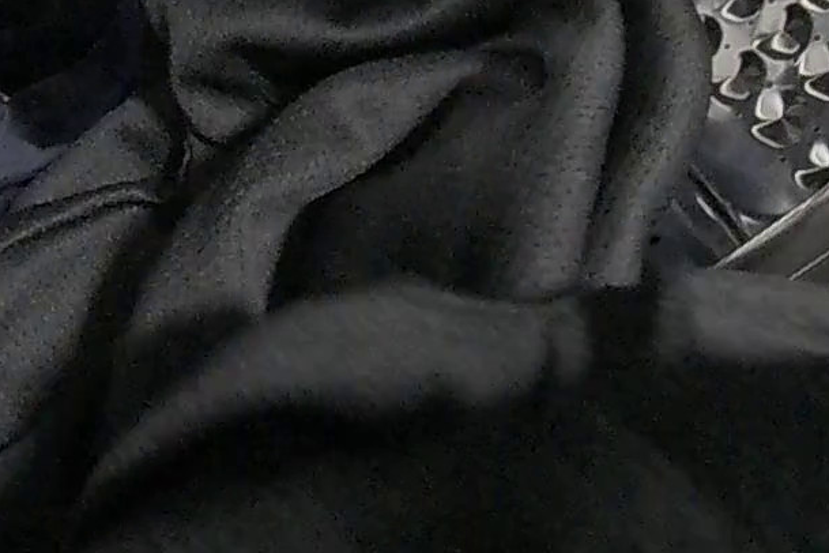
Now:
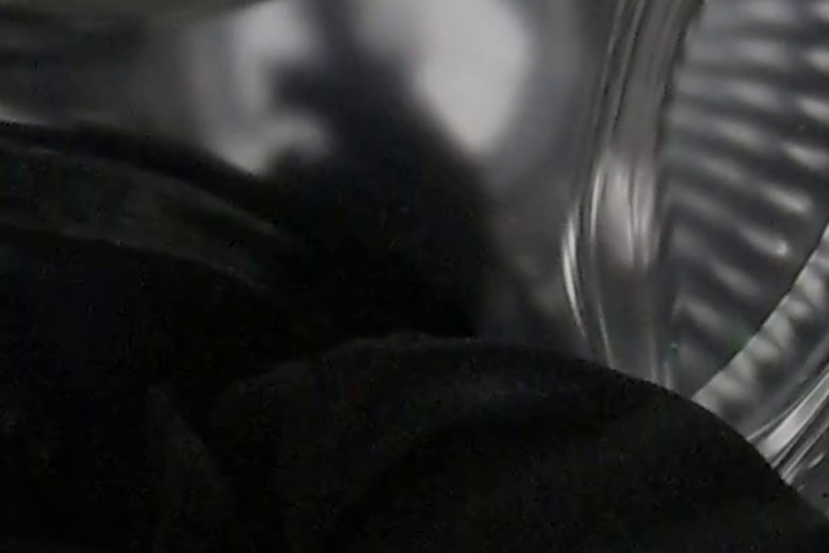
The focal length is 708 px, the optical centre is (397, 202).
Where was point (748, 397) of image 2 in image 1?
out of view
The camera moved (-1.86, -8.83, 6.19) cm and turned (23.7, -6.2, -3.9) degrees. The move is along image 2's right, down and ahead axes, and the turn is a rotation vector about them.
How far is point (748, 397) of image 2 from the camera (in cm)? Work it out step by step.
Same point in image 1: out of view, so can't triangulate
Depth ≈ 26.1 cm
